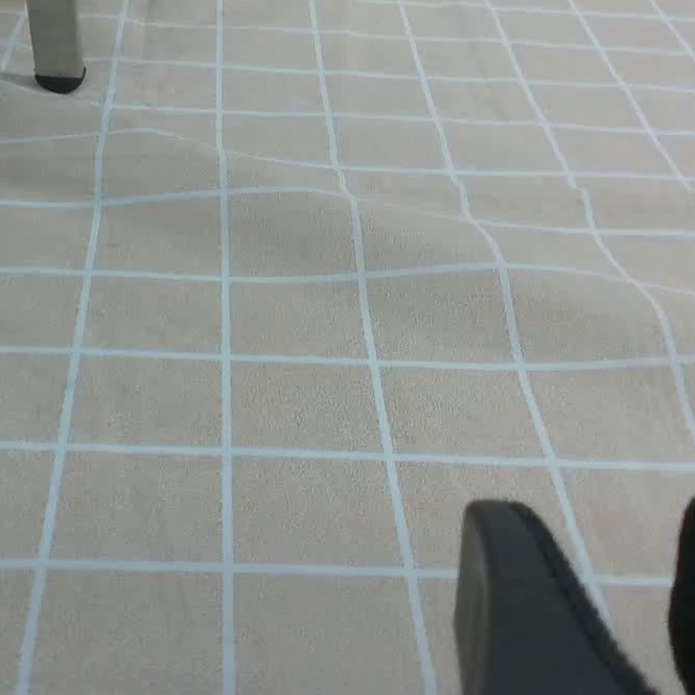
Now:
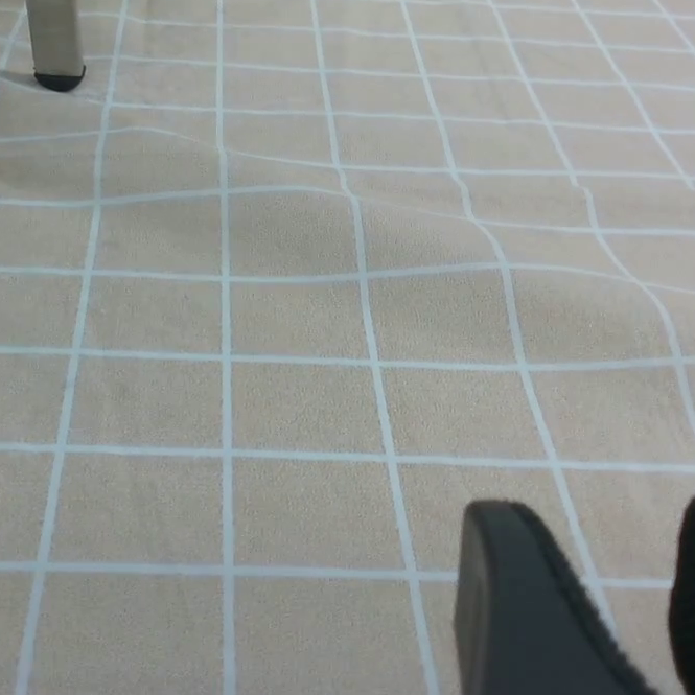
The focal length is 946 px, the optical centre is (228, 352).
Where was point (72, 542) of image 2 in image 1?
[73, 540]
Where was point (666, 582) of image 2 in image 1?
[665, 580]
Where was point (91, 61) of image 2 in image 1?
[91, 62]
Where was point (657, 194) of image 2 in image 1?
[654, 195]
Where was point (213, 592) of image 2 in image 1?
[213, 589]
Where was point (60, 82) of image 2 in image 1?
[60, 83]
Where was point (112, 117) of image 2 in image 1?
[112, 119]
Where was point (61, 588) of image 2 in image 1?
[62, 585]
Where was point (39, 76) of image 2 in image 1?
[39, 78]
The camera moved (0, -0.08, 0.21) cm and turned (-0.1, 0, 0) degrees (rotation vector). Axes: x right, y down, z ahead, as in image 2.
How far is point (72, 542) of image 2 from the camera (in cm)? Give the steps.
In image 1: (73, 540)
Lens distortion: small
Without the rotation = (73, 540) rotated by (0.1, 0, 0) degrees = (73, 538)
Disparity in y = 538 - 542 = -4 px, too small to triangulate
Depth ≈ 25.6 cm
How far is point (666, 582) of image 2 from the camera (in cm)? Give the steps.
In image 1: (665, 580)
Lens distortion: small
Without the rotation = (665, 580) rotated by (0.1, 0, 0) degrees = (665, 578)
Disparity in y = 578 - 582 = -4 px, too small to triangulate
Depth ≈ 25.9 cm
